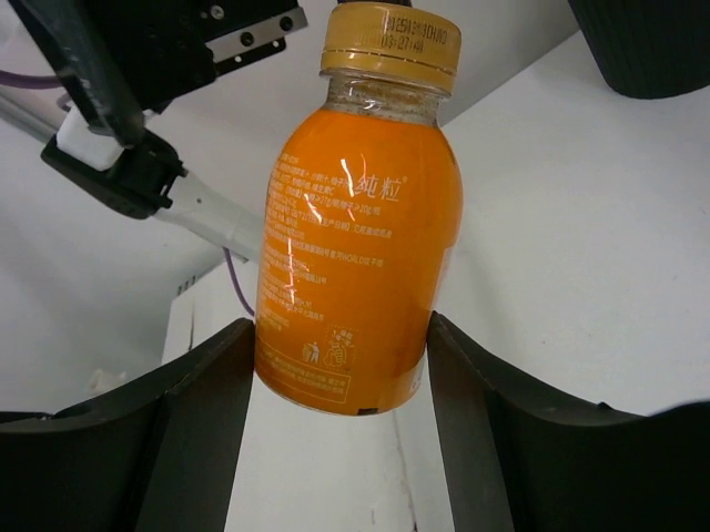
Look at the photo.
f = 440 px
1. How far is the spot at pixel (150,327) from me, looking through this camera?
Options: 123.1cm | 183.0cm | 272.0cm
123.1cm
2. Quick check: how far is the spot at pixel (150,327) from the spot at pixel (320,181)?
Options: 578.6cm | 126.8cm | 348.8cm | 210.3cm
126.8cm
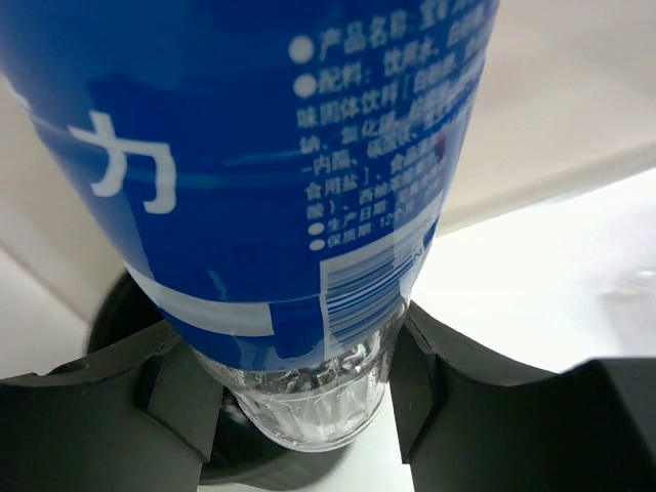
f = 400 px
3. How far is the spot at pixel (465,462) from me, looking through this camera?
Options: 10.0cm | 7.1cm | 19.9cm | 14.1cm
7.1cm
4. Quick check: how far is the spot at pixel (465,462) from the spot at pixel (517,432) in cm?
2.0cm
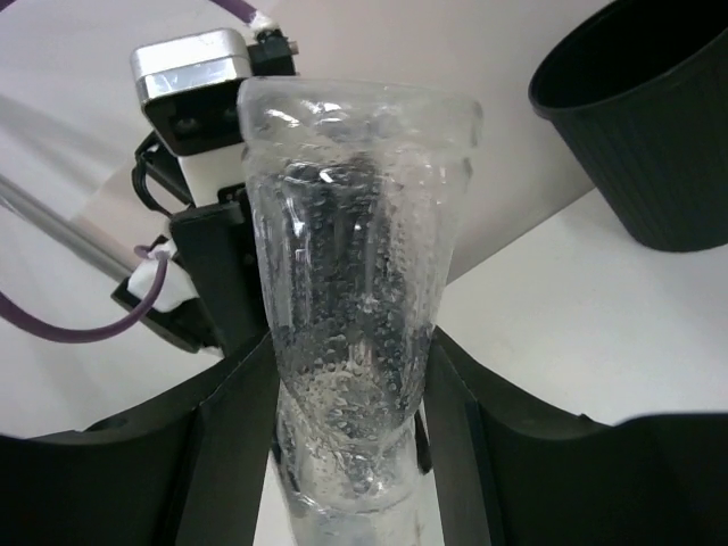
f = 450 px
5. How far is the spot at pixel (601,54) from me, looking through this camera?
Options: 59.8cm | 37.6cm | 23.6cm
59.8cm
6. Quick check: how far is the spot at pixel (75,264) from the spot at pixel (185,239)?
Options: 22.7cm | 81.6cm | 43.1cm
81.6cm
